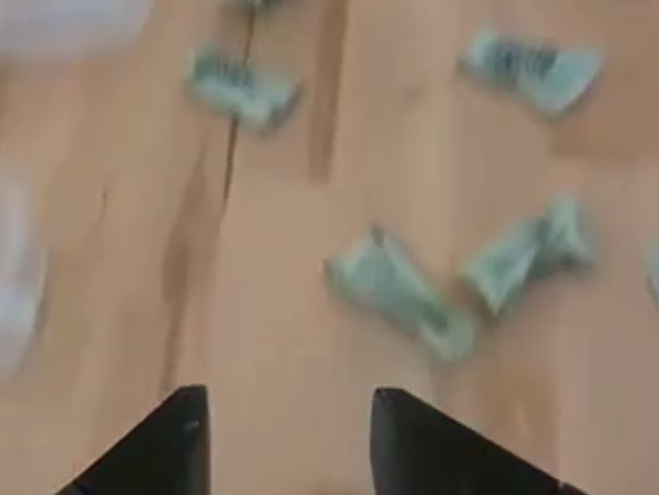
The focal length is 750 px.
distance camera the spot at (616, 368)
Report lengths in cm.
around 28.1 centimeters

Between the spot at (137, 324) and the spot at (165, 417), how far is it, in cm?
around 21.6 centimeters

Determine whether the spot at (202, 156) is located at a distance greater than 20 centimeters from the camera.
yes

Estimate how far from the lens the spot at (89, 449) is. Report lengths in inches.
around 10.9 inches

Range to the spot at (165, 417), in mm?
around 91 millimeters

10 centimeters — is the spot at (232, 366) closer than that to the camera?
no

